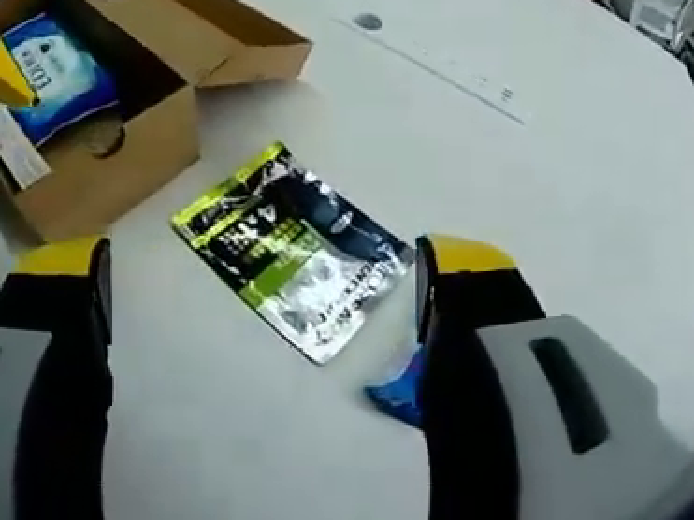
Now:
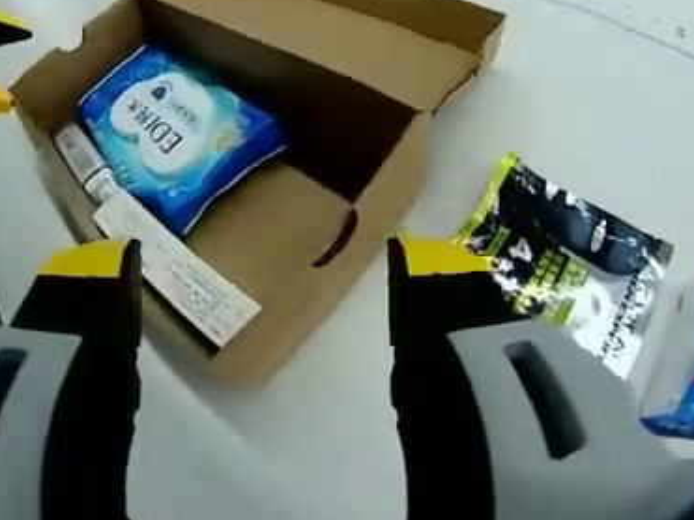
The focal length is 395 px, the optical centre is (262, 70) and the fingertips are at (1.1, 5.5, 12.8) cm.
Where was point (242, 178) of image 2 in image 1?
[83, 118]
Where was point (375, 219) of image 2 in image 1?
[148, 151]
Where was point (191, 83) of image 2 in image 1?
[67, 45]
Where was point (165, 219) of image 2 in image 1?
[26, 130]
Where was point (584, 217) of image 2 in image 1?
[331, 205]
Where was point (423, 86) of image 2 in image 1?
[198, 66]
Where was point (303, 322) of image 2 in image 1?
[90, 207]
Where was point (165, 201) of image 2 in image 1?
[29, 119]
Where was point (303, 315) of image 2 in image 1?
[89, 198]
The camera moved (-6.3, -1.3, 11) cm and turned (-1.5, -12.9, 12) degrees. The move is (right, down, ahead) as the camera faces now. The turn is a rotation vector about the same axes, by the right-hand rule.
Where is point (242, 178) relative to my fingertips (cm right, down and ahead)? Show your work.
In image 1: (83, 118)
Lens distortion: too large to triangulate
Depth ≈ 28.0 cm
Right of the camera ≈ -1.4 cm
Down from the camera ≈ 7.9 cm
From the fingertips = (right, down, depth) - fingertips = (-1.4, 7.9, 28.0) - (1.1, 5.5, 12.8) = (-2.5, 2.4, 15.2) cm
If I closed now, would that point be between the fingertips? no
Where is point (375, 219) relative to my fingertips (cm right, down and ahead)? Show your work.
In image 1: (148, 151)
Lens distortion: too large to triangulate
Depth ≈ 17.2 cm
Right of the camera ≈ 5.3 cm
Down from the camera ≈ 7.1 cm
From the fingertips = (right, down, depth) - fingertips = (5.3, 7.1, 17.2) - (1.1, 5.5, 12.8) = (4.2, 1.6, 4.4) cm
If I closed now, would that point be between the fingertips? no
